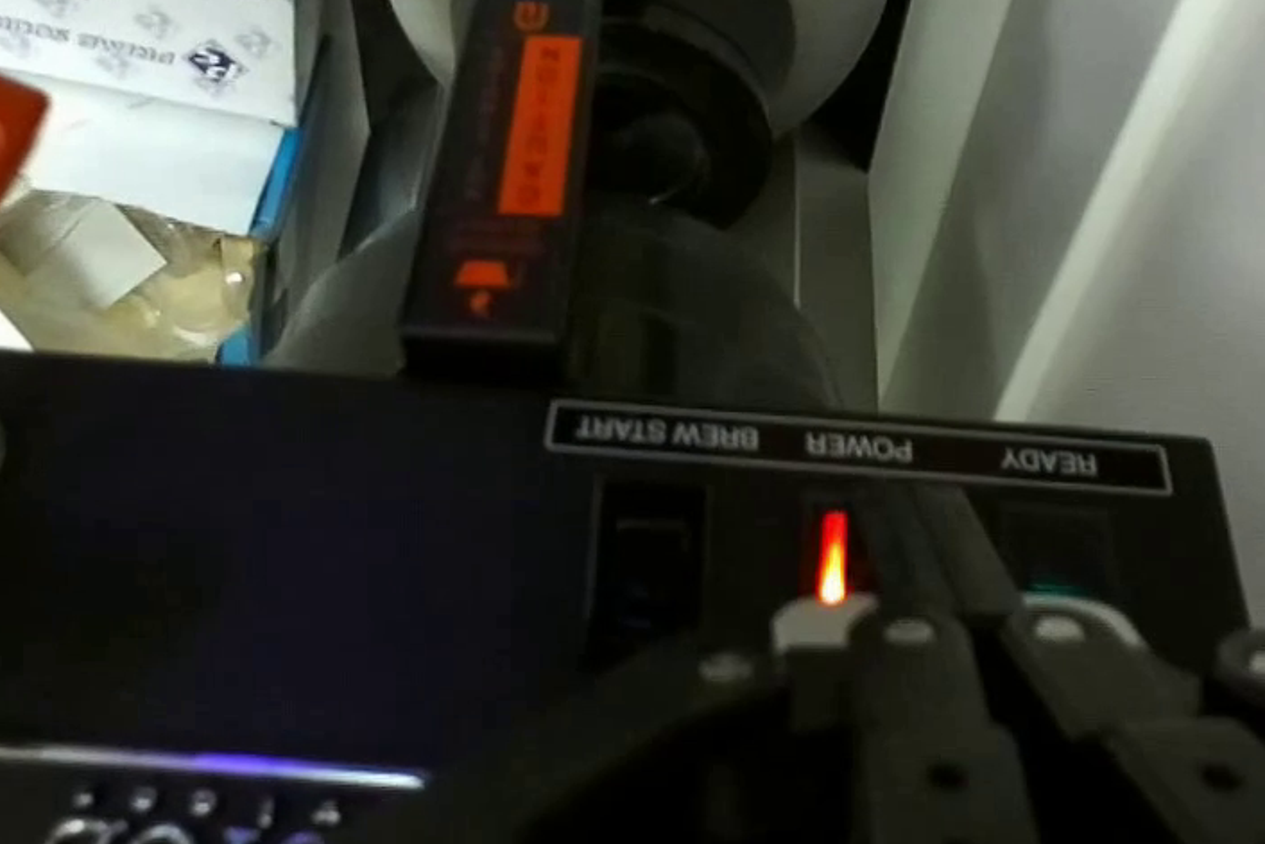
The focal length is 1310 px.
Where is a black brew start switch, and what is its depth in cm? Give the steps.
Position in the image: (649, 552)
Opposite edges: (595, 570), (702, 579)
Span in pixels = √((702 − 595)² + (579 − 570)²) = 107 px
True span ≈ 1.4 cm
Depth = focal length × true span / span in pixels = 1310 × 1.4 / 107 = 17.1 cm
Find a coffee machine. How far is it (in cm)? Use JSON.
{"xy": [224, 552], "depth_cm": 17.5}
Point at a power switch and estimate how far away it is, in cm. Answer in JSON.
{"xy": [835, 558], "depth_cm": 16.8}
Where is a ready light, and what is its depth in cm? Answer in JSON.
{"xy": [1063, 552], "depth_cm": 18.3}
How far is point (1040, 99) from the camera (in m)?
0.49
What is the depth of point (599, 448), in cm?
18.8
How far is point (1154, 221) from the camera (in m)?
0.40
